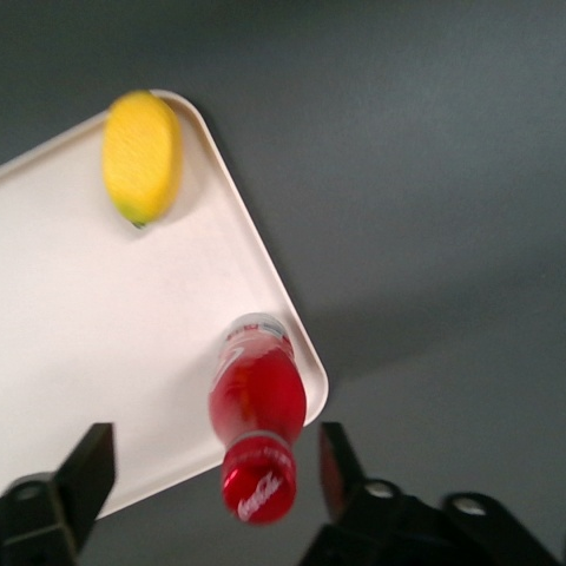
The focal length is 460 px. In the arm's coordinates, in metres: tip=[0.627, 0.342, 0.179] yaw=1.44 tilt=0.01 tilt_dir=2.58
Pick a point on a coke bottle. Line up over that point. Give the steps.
Coke bottle: pixel (257, 413)
Going straight down, the gripper lands at: (223, 357)
Error right in the picture ~ 0.017 m
Error up in the picture ~ -0.008 m
Picture right, in the arm's axes = (cos(yaw), sin(yaw)) = (cos(1.44), sin(1.44)) = (0.130, 0.991)
Picture up, in the arm's axes = (-sin(yaw), cos(yaw)) = (-0.991, 0.130)
Move = error right * picture right + error up * picture up = 0.017 * (0.130, 0.991) + (-0.008) * (-0.991, 0.130) = (0.010, 0.016) m
Goal = tip + move = (0.627, 0.342) + (0.010, 0.016) = (0.637, 0.358) m
Length of the move = sqrt(0.010**2 + 0.016**2) = 0.019 m
Lined up already (within 0.02 m)? 0.019 < 0.02, so yes
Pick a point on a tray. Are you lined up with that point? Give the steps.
Tray: pixel (10, 355)
Going straight down, the gripper lands at: (223, 357)
Error right in the picture ~ -0.167 m
Error up in the picture ~ -0.022 m
Picture right, in the arm's axes = (cos(yaw), sin(yaw)) = (cos(1.44), sin(1.44)) = (0.130, 0.991)
Picture up, in the arm's axes = (-sin(yaw), cos(yaw)) = (-0.991, 0.130)
Move = error right * picture right + error up * picture up = -0.167 * (0.130, 0.991) + (-0.022) * (-0.991, 0.130) = (0.000, -0.168) m
Goal = tip + move = (0.627, 0.342) + (0.000, -0.168) = (0.627, 0.174) m
Length of the move = sqrt(0.000**2 + (-0.168)**2) = 0.168 m
Lined up (within 0.02 m)? 0.168 >= 0.02, so no
